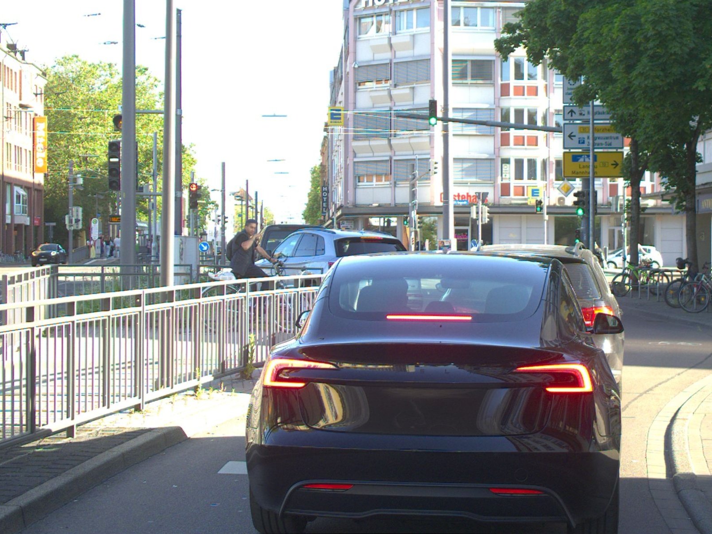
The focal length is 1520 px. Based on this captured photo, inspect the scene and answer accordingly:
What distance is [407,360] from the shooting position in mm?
6866

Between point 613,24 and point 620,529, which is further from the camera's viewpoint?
point 613,24

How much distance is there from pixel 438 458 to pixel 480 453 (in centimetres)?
20

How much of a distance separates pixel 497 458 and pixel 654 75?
72.2 feet

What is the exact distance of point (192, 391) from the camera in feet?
42.6

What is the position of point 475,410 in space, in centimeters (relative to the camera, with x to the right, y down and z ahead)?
(54, 64, 682)

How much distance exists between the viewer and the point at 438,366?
6.83 m

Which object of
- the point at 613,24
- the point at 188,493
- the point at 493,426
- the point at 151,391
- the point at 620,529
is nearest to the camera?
the point at 493,426

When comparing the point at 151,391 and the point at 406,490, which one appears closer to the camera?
the point at 406,490

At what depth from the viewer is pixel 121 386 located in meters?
11.1

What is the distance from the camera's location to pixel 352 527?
6.89m

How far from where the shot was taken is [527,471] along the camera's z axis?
22.2 feet

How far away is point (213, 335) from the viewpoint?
43.1 feet

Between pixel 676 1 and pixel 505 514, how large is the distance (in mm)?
21594

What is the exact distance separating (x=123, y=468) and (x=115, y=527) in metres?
1.48

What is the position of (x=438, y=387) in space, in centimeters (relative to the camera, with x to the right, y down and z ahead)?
(37, 54, 686)

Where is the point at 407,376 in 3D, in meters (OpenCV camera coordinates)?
(0.23, 0.49, 6.86)

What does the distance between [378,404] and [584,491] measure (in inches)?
39.3

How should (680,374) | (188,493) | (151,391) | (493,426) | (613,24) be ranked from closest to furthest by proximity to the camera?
1. (493,426)
2. (188,493)
3. (151,391)
4. (680,374)
5. (613,24)

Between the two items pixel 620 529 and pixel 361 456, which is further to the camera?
pixel 620 529

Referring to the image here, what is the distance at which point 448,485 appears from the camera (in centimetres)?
677

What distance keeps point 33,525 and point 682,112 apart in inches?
1055

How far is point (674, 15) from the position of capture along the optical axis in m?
26.9
